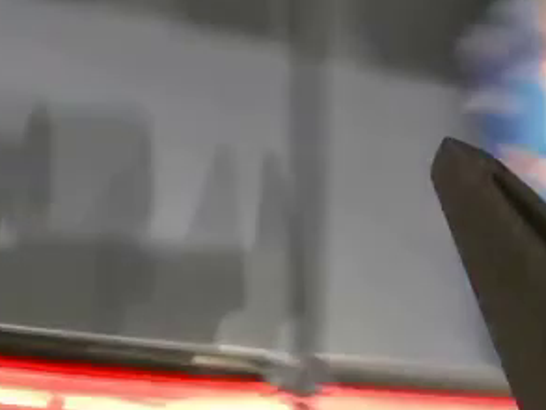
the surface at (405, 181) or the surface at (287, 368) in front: The surface at (287, 368)
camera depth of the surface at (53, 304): 0.20 meters
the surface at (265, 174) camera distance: 0.25 meters
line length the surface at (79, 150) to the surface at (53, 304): 0.06 meters
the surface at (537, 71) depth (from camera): 0.26 meters
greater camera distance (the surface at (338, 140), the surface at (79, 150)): The surface at (338, 140)
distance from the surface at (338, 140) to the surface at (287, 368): 0.10 meters
